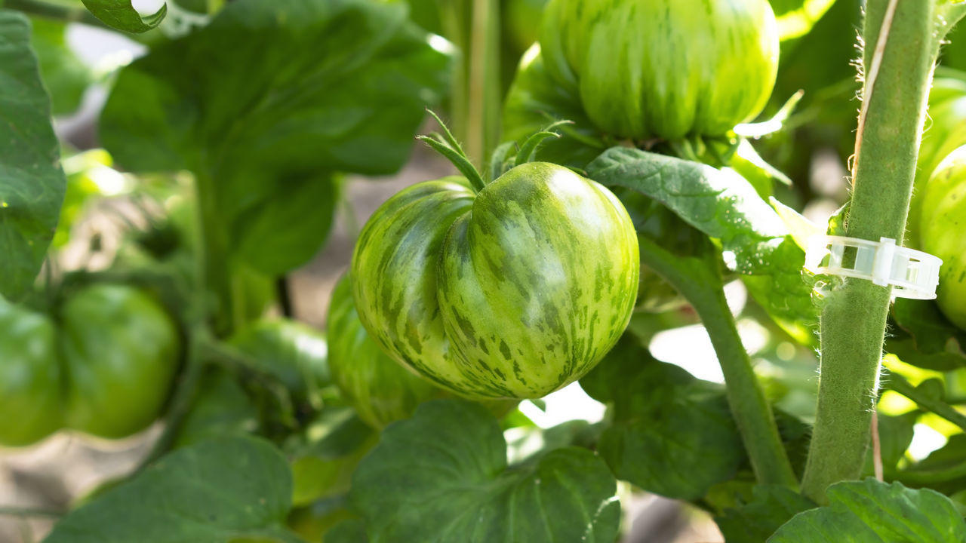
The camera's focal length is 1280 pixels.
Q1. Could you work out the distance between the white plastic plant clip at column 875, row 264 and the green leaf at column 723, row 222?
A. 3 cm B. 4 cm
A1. B

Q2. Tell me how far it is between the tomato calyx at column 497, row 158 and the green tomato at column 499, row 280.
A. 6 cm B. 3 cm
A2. A

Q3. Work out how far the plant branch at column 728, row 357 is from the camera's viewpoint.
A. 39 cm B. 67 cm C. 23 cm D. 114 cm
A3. A

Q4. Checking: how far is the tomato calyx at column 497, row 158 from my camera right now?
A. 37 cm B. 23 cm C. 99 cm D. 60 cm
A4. A

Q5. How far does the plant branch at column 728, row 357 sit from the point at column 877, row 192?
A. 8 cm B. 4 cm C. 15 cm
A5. A

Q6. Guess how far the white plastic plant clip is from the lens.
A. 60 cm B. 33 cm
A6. B

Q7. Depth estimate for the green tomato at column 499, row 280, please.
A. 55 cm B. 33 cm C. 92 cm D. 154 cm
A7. B

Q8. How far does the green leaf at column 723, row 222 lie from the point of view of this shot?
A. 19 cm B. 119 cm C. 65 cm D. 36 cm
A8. D

